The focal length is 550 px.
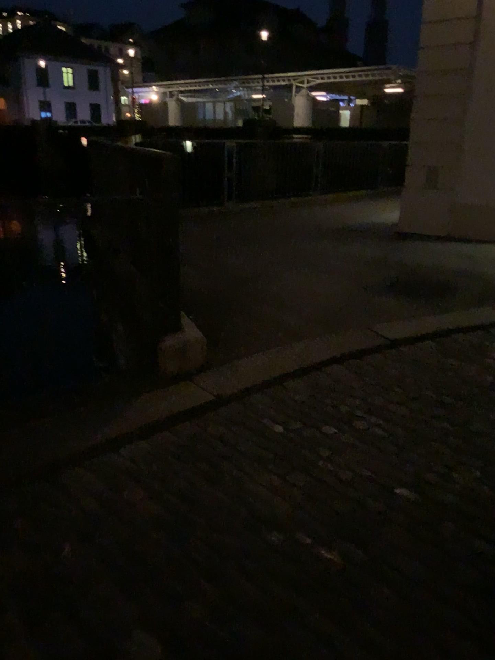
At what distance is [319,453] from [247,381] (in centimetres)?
80

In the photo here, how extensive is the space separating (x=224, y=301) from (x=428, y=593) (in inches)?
117

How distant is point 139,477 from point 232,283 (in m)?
2.77

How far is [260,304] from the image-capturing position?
14.2ft

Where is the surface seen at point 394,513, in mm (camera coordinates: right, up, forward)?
(549, -706, 2021)

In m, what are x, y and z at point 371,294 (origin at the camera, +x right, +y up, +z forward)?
(1.06, 0.24, 4.63)

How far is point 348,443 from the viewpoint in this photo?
8.25ft

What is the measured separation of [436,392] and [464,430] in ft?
1.39

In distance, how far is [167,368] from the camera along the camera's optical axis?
3.16 meters

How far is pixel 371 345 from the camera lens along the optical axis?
3613 mm

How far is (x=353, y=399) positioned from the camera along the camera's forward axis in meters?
2.93

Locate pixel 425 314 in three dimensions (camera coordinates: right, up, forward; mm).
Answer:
(1371, 63, 4176)

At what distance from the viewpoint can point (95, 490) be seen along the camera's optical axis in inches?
86.3

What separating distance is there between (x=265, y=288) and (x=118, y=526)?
9.80 feet

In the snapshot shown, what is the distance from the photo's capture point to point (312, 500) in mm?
2107

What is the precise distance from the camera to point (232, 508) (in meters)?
2.06

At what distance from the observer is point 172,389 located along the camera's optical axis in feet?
9.80
